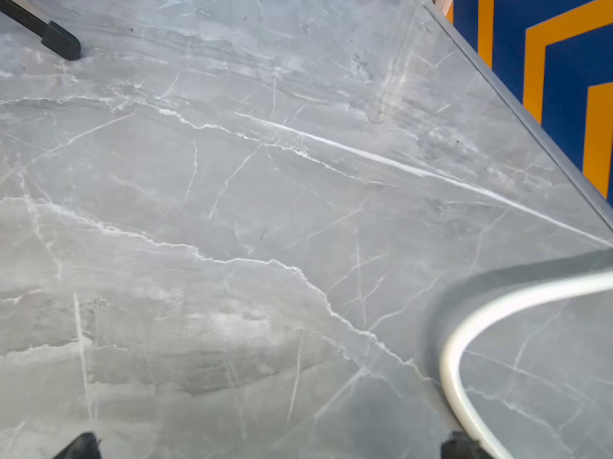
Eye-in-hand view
* **sensor-to-spot at (172,152) distance:** 19.9 cm
* **the spot at (420,252) to the spot at (172,152) straight line:** 14.7 cm
* **camera range to the spot at (76,149):** 19.0 cm
* **the spot at (420,252) depth (from camera):** 18.4 cm
